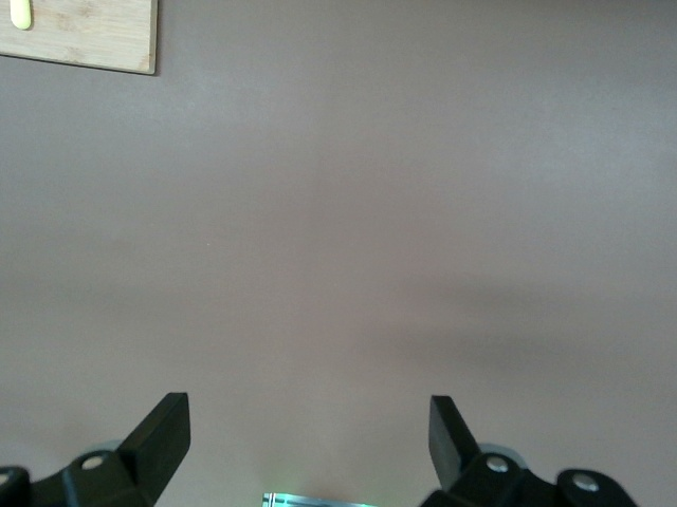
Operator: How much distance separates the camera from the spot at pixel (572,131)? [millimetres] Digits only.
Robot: 552
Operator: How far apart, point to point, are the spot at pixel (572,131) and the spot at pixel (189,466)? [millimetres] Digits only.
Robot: 778
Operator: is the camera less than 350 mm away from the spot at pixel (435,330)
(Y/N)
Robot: N
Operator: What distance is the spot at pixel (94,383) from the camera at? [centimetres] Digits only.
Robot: 64.3
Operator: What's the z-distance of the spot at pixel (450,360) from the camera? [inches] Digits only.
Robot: 24.7
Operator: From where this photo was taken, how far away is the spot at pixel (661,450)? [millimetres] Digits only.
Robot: 655
